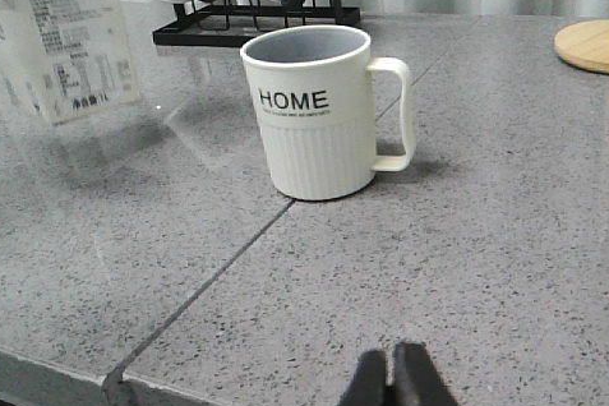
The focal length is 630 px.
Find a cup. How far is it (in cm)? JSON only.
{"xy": [309, 73], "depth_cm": 36.8}
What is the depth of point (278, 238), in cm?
39.2
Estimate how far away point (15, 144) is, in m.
0.54
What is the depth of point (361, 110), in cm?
40.0
